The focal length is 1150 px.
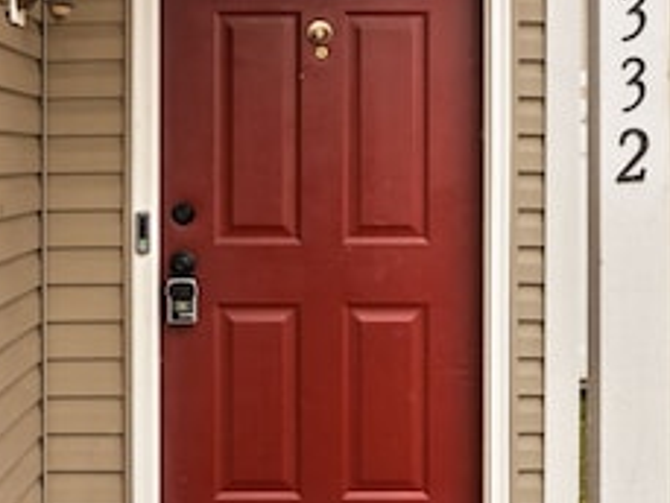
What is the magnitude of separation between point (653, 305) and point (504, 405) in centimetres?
100

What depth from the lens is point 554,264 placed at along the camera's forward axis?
9.97 ft

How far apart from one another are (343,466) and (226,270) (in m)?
0.62

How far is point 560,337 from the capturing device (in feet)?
10.1

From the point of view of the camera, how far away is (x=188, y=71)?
306 centimetres

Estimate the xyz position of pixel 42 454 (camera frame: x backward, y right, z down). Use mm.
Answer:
(-3042, -765, 528)

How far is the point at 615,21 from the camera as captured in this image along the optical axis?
2.11 m

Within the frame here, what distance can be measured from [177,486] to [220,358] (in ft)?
1.19

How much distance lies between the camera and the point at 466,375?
313cm

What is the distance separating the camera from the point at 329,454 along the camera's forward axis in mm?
3140

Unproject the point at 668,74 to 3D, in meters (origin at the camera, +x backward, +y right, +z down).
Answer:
(-2.13, 0.62, -0.33)

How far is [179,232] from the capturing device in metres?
3.09

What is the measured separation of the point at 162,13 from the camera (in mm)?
3042

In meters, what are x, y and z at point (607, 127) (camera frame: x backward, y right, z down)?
(-2.13, 0.51, -0.23)

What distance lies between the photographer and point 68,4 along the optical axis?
284 centimetres

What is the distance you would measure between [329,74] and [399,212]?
42cm

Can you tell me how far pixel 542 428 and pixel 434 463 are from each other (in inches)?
12.1

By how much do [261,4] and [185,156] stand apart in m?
0.46
